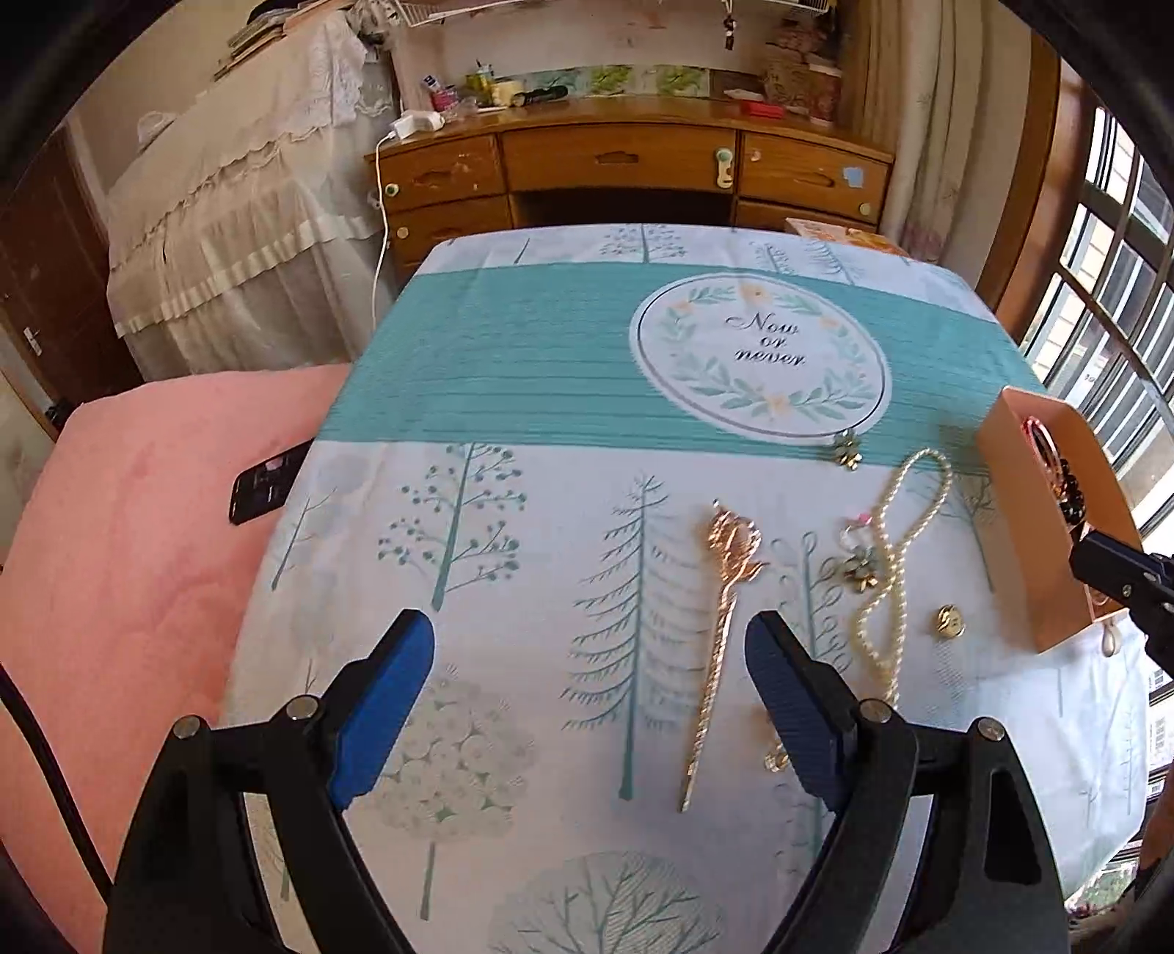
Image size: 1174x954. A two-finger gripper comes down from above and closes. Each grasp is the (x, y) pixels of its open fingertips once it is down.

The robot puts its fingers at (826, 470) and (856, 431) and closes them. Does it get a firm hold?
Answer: Yes

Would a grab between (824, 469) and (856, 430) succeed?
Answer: Yes

